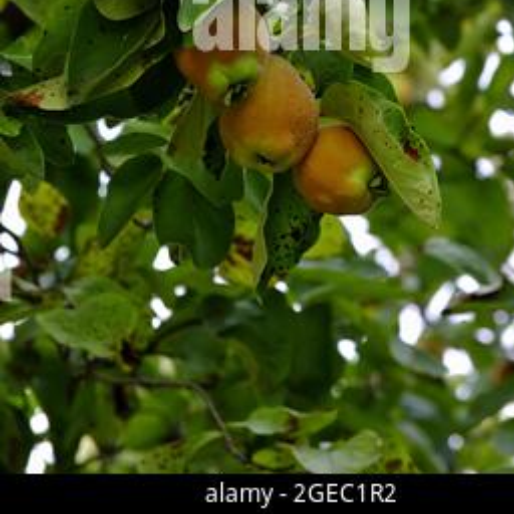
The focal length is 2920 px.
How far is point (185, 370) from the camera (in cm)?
229.8
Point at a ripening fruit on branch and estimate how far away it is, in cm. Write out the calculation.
Pixel: (272, 121)
Opposite edges: (249, 167), (294, 69)
Size in pixels = sqrt((294 - 249)^2 + (167 - 69)^2) = 108 px
Real size ≈ 5.8 cm
Distance from the camera = focal length * real size / size in pixels = 2920 * 5.8 / 108 = 156.8 cm
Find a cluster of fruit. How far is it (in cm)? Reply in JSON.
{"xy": [278, 91], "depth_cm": 155.9}
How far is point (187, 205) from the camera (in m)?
1.873
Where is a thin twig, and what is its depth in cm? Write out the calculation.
Pixel: (181, 386)
Opposite edges: (95, 372), (247, 460)
Size in pixels = sqrt((247 - 95)^2 + (460 - 372)^2) = 176 px
Real size ≈ 13.3 cm
Distance from the camera = focal length * real size / size in pixels = 2920 * 13.3 / 176 = 220.7 cm
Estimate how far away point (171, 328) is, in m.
2.257
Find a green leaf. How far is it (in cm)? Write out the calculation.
Pixel: (390, 145)
Opposite edges: (338, 83), (440, 213)
Size in pixels = sqrt((440 - 338)^2 + (213 - 83)^2) = 165 px
Real size ≈ 8.9 cm
Distance from the camera = focal length * real size / size in pixels = 2920 * 8.9 / 165 = 157.5 cm
